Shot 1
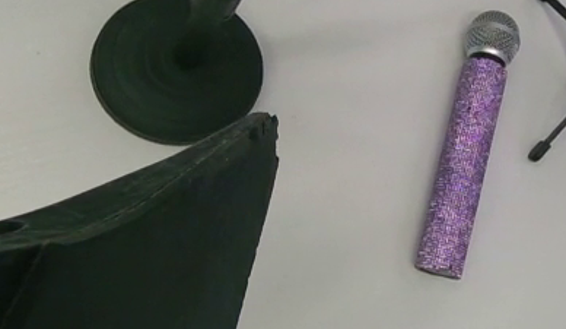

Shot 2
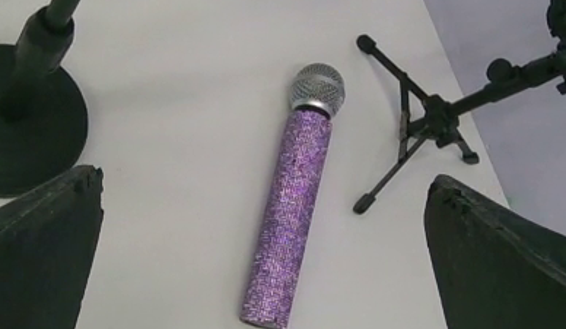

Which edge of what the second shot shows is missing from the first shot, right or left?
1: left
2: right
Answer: 2: right
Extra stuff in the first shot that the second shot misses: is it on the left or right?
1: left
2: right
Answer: 1: left
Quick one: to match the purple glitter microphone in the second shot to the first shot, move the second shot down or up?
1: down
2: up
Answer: 2: up
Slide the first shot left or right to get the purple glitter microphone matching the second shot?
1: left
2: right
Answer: 1: left
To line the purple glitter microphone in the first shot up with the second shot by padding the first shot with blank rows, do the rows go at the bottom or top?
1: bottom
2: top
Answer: 2: top
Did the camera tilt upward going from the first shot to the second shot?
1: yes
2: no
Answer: 1: yes
